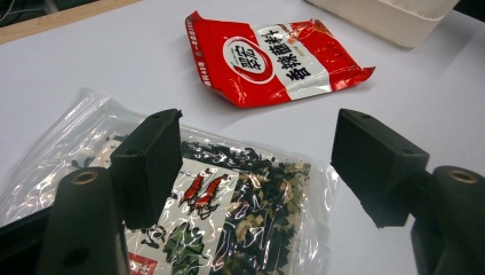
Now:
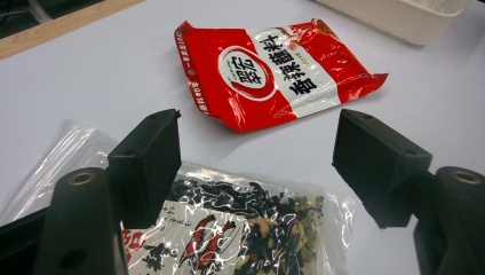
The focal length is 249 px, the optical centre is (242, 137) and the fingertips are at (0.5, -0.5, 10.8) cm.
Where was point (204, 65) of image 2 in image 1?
[210, 50]
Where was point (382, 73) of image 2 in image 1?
[371, 67]
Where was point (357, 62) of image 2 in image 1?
[348, 56]
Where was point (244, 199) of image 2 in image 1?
[239, 160]
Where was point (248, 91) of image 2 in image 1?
[248, 74]
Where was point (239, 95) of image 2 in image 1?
[241, 78]
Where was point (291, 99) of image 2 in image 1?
[287, 83]
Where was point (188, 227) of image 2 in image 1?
[188, 176]
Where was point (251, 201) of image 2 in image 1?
[245, 161]
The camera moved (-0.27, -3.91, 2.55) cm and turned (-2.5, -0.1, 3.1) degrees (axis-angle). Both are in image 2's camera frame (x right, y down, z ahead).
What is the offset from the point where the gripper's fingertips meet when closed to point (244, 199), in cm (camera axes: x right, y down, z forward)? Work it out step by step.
In image 1: (239, 160)
Lens distortion: small
Corrected for the turn = (239, 160) rotated by (2.5, 0.1, -3.1) degrees = (240, 149)
Shift in y = 149 - 199 = -50 px
Pixels from centre = 149 - 137 = 12 px
Depth = (focal length * move down - pixels from centre * move ahead) / shift = (249 * (-3.91) - 12 * 2.55) / (-50) = (-973.59 - 30.6) / (-50) = -1004.19 / (-50) = 20.1 cm
Right of the camera = (x - centre x) * depth / focal length = (244 - 242) * 20.1 / 249 = 0.2 cm
Down from the camera = (y - centre y) * depth / focal length = (199 - 137) * 20.1 / 249 = 5.0 cm
Offset = (right, down, depth) - fingertips = (0.2, 5.0, 20.1) - (0.5, -0.5, 10.8) = (-0.3, 5.5, 9.3) cm
Between the fingers? no
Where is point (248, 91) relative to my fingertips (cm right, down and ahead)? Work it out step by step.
In image 1: (248, 74)
Lens distortion: small
Corrected for the turn = (248, 74) rotated by (2.5, 0.1, -3.1) degrees = (245, 62)
Shift in y = 62 - 91 = -29 px
Pixels from centre = 62 - 137 = -75 px
Depth = (focal length * move down - pixels from centre * move ahead) / shift = (249 * (-3.91) - (-75) * 2.55) / (-29) = (-973.59 - (-191.25)) / (-29) = -782.34 / (-29) = 27.0 cm
Right of the camera = (x - centre x) * depth / focal length = (248 - 242) * 27.0 / 249 = 0.7 cm
Down from the camera = (y - centre y) * depth / focal length = (91 - 137) * 27.0 / 249 = -5.0 cm
Offset = (right, down, depth) - fingertips = (0.7, -5.0, 27.0) - (0.5, -0.5, 10.8) = (0.2, -4.5, 16.2) cm
Between the fingers? no
